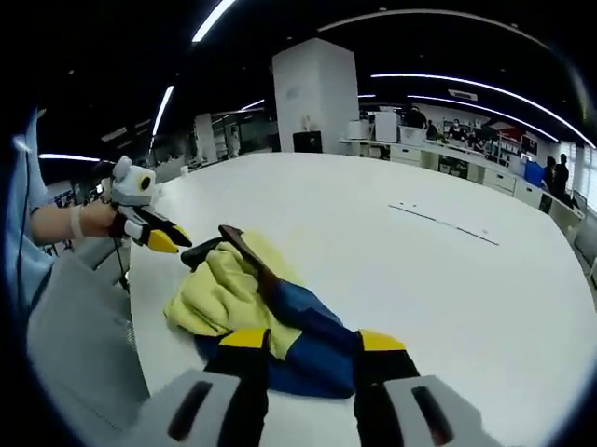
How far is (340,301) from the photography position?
8.91 inches

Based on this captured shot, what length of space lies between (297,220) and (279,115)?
10.349 ft

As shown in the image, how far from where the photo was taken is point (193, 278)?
205mm

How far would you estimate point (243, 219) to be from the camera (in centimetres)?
44.8

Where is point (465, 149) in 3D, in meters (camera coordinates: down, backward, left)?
(-2.279, -3.391, -3.948)

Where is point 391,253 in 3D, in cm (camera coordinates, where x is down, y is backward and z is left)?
(2.3, -29.5, -13.1)

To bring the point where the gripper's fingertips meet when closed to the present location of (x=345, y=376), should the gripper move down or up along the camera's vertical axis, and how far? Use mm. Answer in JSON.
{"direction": "down", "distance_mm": 57}

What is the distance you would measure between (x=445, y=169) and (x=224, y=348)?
16.650 feet

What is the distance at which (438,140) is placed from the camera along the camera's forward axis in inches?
153.67

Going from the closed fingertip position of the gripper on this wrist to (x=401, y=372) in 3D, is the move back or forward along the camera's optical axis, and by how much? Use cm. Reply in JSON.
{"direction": "back", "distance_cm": 6.7}

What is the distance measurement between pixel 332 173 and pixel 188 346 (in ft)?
2.433

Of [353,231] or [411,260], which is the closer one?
[411,260]

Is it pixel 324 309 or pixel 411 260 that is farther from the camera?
pixel 411 260

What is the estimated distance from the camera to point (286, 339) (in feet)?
0.524

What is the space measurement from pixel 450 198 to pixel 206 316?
2.173 feet

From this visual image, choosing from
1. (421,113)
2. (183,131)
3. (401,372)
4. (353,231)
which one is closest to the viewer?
(401,372)

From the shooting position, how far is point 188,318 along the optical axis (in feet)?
0.571

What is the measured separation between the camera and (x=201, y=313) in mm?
179

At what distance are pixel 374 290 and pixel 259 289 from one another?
0.462 ft

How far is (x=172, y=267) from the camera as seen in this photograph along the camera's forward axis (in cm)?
30.1

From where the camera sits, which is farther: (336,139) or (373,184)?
(336,139)

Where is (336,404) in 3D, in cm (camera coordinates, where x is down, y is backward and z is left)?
(14.1, -12.2, -2.3)

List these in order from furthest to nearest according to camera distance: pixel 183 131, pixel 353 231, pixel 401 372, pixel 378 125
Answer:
1. pixel 183 131
2. pixel 378 125
3. pixel 353 231
4. pixel 401 372

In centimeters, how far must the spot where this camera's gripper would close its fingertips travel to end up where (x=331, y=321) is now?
4.4

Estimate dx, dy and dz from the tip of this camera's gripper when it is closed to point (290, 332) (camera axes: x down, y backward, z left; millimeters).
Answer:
(31, -40, 29)

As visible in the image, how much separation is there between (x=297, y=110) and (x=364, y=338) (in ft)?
10.440

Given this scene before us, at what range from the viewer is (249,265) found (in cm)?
22.3
